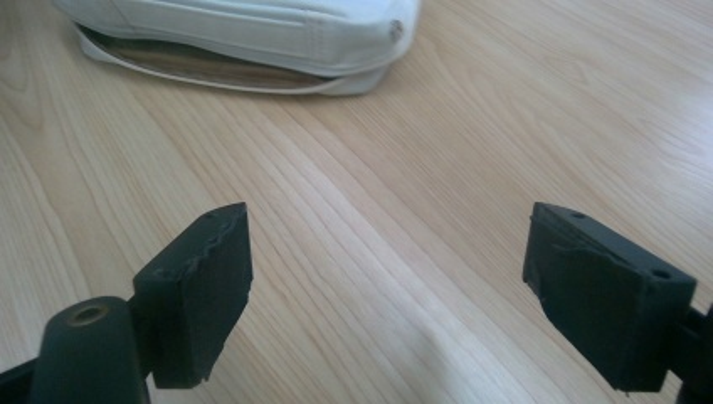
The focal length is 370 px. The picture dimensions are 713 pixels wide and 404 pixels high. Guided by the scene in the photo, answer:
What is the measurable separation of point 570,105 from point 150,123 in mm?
254

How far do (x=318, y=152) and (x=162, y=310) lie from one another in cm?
14.9

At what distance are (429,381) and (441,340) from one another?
17mm

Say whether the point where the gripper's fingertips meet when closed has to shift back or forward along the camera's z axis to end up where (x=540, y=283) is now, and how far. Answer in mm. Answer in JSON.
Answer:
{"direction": "back", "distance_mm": 22}

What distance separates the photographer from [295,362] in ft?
0.493

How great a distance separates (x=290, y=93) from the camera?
0.733 feet

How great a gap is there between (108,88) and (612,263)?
274 mm

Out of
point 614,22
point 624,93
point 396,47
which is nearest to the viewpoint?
point 396,47

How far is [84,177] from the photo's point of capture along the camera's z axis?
195 millimetres

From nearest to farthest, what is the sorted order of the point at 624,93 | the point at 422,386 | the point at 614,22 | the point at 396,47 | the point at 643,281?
the point at 643,281, the point at 422,386, the point at 396,47, the point at 624,93, the point at 614,22

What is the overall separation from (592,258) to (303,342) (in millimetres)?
117

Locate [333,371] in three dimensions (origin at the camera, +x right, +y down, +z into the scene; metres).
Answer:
(-0.009, 0.069, 0.149)

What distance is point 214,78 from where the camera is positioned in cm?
22.8

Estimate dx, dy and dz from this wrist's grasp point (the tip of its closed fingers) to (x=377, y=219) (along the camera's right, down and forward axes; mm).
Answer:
(2, 3, 71)

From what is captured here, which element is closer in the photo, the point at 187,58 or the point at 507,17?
the point at 187,58

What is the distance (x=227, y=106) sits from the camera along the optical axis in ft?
0.727

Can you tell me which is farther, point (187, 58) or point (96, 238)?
point (187, 58)

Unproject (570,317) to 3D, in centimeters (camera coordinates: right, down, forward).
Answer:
(4.8, 2.6, 8.0)

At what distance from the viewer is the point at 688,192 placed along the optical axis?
19.2 centimetres

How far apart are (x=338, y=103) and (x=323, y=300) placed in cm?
12.0

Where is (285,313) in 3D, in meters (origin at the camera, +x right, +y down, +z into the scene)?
(-0.031, 0.049, 0.160)

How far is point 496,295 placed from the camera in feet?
0.539

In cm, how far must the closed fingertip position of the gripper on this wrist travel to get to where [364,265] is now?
6.4

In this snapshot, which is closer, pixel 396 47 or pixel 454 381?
pixel 454 381

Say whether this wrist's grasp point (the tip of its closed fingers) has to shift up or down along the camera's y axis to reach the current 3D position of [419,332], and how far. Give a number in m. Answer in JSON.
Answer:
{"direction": "down", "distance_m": 0.049}

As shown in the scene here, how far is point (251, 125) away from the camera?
214 millimetres

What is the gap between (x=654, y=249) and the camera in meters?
0.175
